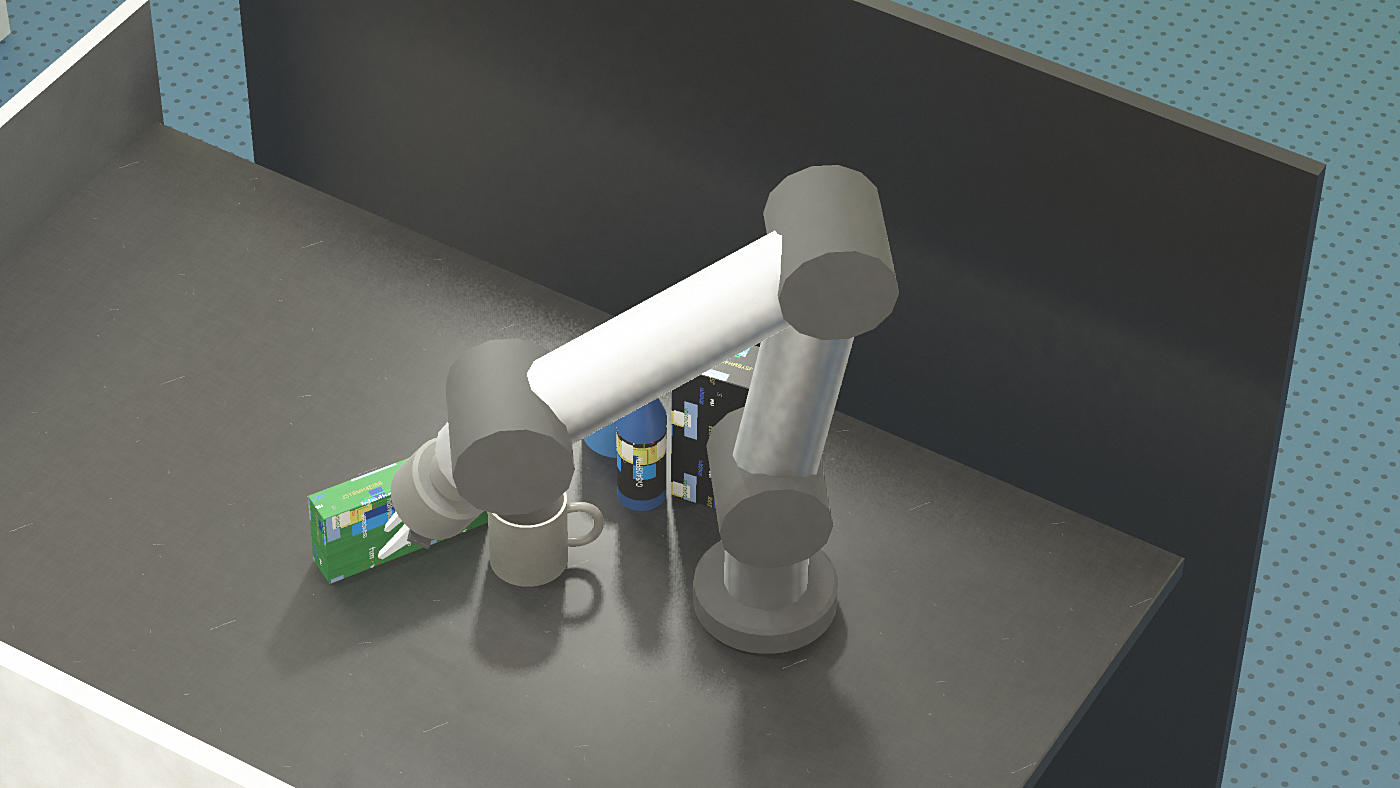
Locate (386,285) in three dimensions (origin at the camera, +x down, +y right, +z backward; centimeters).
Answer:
(-11.9, -34.3, -404.9)

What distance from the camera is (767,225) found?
11.198 feet

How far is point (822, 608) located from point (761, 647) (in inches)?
2.83

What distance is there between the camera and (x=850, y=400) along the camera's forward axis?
419.3cm

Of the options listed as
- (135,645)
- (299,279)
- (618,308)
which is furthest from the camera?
(618,308)

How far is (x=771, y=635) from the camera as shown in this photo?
364.4 cm

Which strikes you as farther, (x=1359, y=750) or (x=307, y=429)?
(x=1359, y=750)

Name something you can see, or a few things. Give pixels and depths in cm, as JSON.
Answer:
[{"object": "mug", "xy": [537, 542], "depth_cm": 368.7}]

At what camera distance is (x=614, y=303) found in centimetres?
431.2

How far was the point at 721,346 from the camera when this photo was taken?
3359mm

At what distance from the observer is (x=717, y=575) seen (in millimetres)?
3695

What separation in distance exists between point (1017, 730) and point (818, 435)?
0.360 metres

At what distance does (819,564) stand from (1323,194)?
6.059 feet

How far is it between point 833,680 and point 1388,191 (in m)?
1.974

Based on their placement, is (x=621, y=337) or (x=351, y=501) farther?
(x=351, y=501)

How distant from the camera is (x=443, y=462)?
133.92 inches

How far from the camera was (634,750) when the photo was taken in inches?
140.80

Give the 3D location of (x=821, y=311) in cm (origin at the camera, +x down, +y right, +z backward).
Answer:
(-7.5, 11.0, -336.4)
